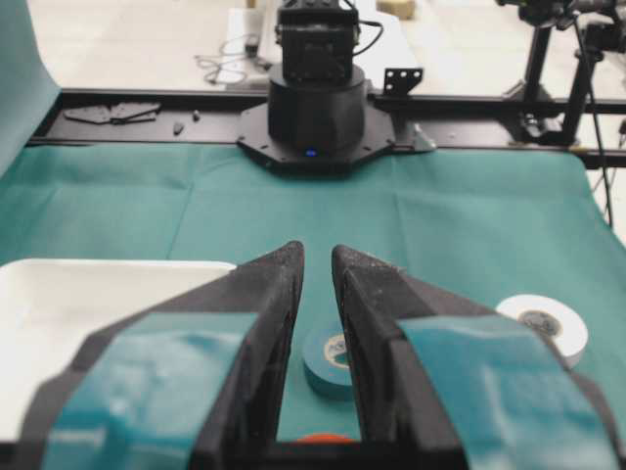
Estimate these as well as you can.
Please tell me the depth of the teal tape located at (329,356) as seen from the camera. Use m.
Approx. 0.464 meters.

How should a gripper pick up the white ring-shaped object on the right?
Grip it gently by its outer edges, or pinch its wall with one finger in the hole.

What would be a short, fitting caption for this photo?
Robot gripper above a cloth-covered table

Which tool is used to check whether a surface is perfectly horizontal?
A spirit level

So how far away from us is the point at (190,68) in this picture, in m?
Approx. 3.022 meters.

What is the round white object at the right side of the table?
A roll of tape

